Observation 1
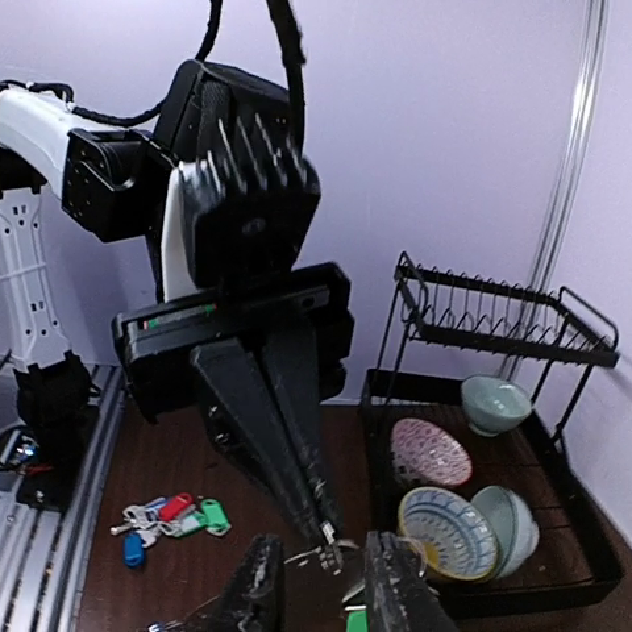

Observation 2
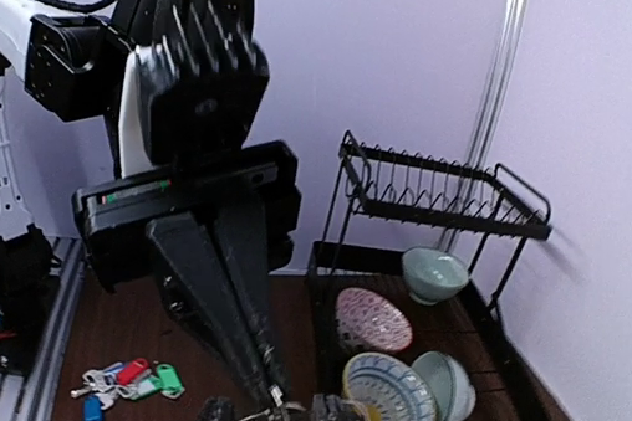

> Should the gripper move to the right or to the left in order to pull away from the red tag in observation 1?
Right
